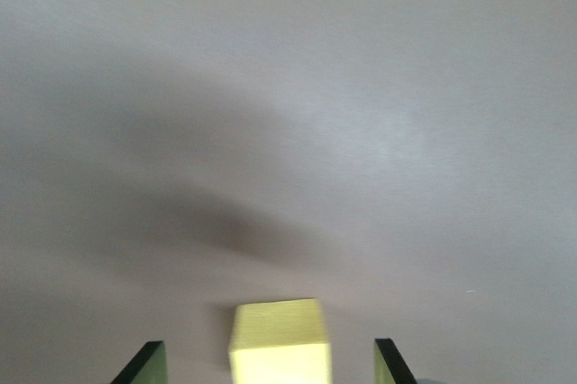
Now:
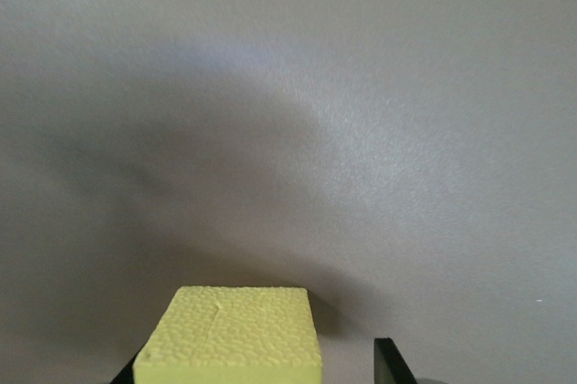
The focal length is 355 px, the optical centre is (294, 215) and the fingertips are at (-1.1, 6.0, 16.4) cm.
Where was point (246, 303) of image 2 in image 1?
[280, 311]
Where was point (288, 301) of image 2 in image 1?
[306, 308]
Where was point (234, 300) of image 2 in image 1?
[272, 310]
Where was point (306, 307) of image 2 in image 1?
[318, 310]
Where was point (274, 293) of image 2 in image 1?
[298, 303]
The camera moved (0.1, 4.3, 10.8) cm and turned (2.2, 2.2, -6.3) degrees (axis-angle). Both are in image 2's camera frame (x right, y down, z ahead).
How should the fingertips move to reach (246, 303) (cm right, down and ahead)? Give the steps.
In image 1: (280, 311)
Lens distortion: too large to triangulate
Estimated depth: about 14.5 cm
Right of the camera = (x - centre x) * depth / focal length = (246 - 294) * 14.5 / 355 = -2.0 cm
Down from the camera = (y - centre y) * depth / focal length = (303 - 215) * 14.5 / 355 = 3.6 cm
From the fingertips = (right, down, depth) - fingertips = (-2.0, 3.6, 14.5) - (-1.1, 6.0, 16.4) = (-0.9, -2.4, -1.9) cm
Is that point where the fingertips would close? no
